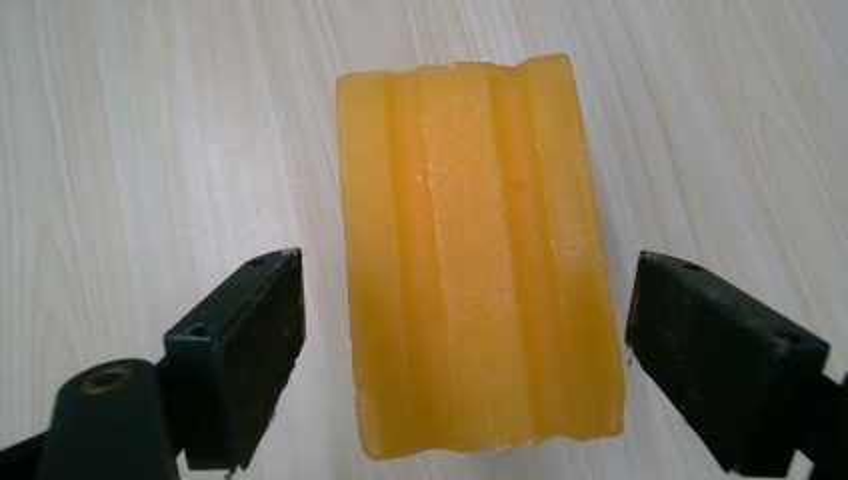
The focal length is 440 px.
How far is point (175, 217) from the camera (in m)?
0.205
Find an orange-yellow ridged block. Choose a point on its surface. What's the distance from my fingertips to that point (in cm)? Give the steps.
Where the fingertips would meet: at (457, 273), depth ≈ 11.2 cm
Orange-yellow ridged block: at (479, 249), depth ≈ 11.5 cm
Ahead = object depth - fingertip depth = 11.5 - 11.2 = 0.3 cm
Right of the fingertips ≈ 0.6 cm
Down from the fingertips ≈ -0.6 cm
Total distance = √(ahead² + right² + down²) = √(0.3² + 0.6² + (-0.6)²) = 0.9 cm
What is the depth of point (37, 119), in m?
0.212
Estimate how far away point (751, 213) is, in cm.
20.3
